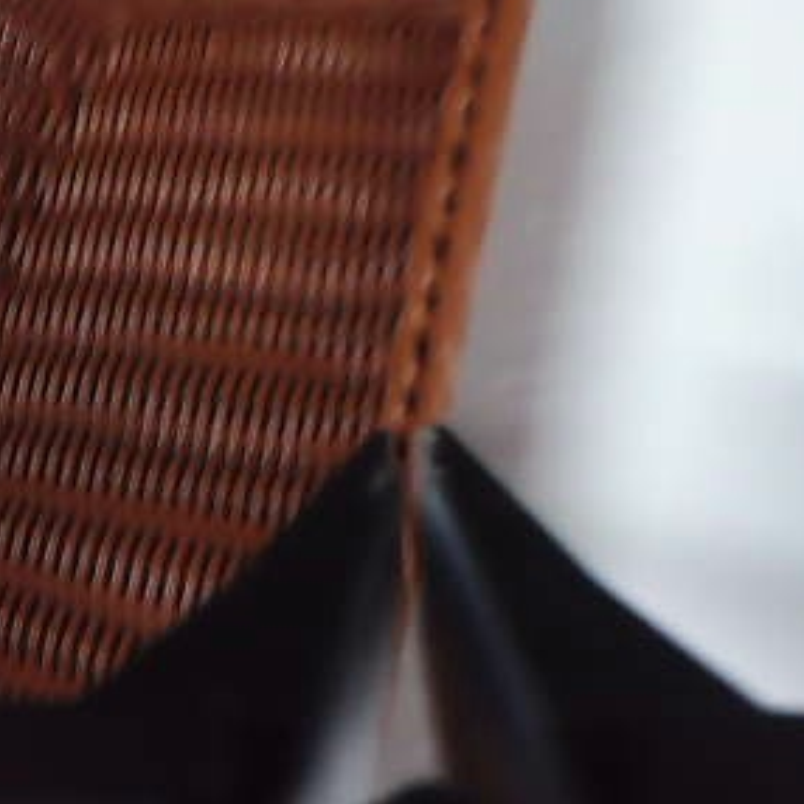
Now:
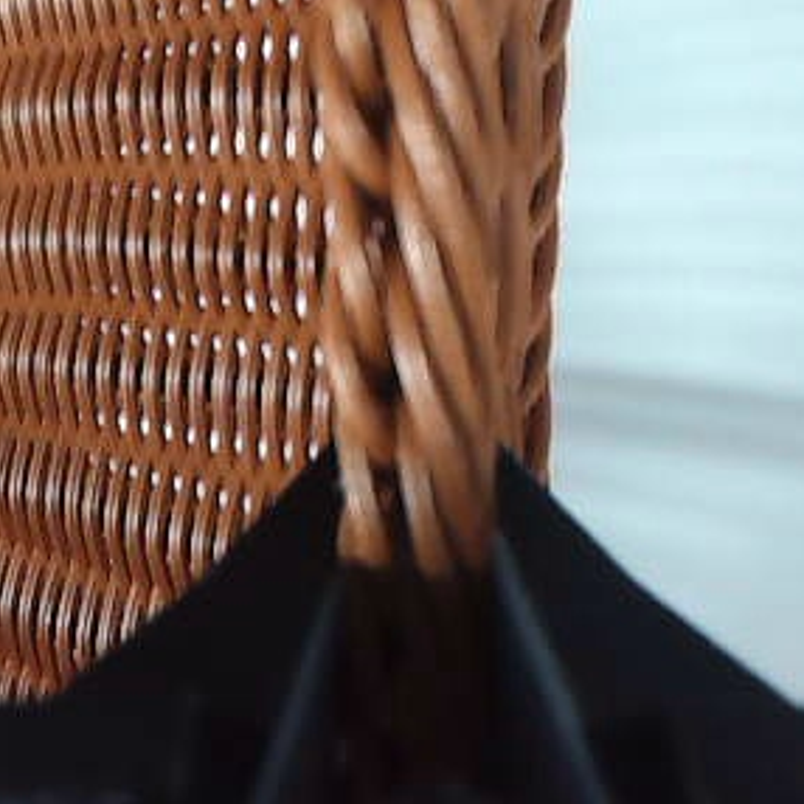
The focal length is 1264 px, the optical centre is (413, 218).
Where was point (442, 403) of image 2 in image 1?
moved
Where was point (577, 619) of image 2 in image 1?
on the gripper
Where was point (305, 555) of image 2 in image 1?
on the gripper
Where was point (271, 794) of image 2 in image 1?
on the gripper
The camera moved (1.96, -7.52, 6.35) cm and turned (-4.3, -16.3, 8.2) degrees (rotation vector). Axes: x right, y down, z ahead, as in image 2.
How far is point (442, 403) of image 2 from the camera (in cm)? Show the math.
Same point in image 1: it moved, so can't triangulate
Depth ~ 10.3 cm
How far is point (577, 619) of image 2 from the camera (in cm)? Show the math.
Same point in image 1: it moves with the camera, so can't triangulate
Depth ~ 9.1 cm
